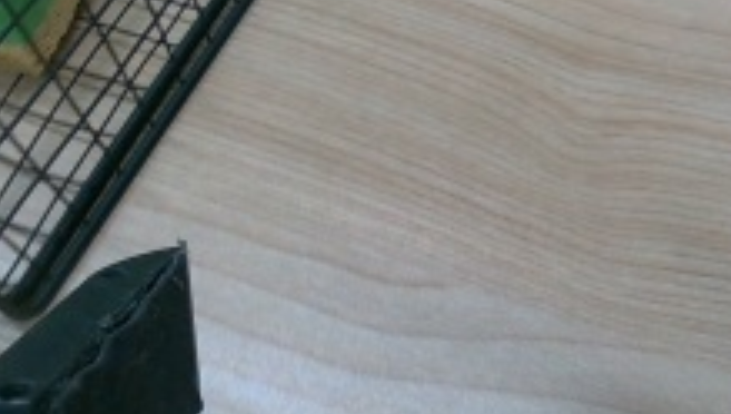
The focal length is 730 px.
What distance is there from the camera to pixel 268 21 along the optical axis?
0.579ft

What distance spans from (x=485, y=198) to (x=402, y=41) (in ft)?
0.150

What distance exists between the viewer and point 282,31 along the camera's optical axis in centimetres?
17.4

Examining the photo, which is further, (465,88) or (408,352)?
(465,88)

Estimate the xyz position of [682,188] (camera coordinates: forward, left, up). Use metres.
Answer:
(0.145, -0.065, 0.004)

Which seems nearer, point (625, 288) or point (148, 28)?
point (625, 288)

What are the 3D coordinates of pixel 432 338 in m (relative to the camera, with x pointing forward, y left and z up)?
(0.134, -0.013, -0.025)

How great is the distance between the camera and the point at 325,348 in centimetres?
13.5

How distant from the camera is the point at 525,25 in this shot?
0.557ft

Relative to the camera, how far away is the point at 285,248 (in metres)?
0.146

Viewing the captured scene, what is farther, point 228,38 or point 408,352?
point 228,38

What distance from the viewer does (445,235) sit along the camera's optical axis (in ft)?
0.473

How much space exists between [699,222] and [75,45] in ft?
0.468

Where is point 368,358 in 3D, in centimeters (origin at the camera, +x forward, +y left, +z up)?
(13.3, -0.1, -2.8)

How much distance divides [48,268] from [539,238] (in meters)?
0.097

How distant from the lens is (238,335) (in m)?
0.138

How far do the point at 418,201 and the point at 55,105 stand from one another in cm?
8.5

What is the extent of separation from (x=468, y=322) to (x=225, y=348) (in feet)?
0.151

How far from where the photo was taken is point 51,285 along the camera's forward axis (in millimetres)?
145

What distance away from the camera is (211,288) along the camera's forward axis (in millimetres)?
143

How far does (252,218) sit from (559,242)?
0.204 ft
